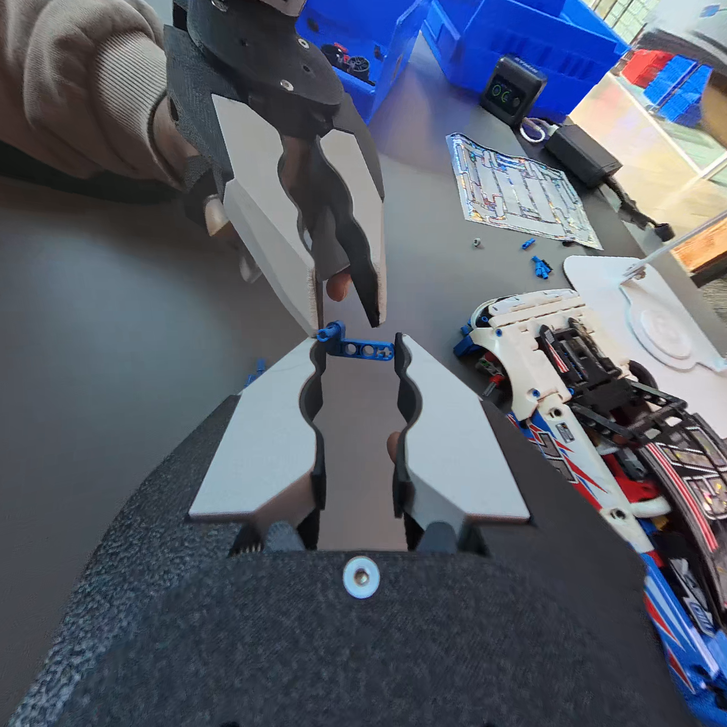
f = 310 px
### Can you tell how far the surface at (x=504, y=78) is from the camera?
17.6 inches

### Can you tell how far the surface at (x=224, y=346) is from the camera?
8.1 inches

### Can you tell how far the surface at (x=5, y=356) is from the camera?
6.7 inches

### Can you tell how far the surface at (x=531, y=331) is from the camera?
8.8 inches

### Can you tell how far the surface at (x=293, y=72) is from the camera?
5.7 inches

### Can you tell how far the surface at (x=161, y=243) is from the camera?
8.9 inches

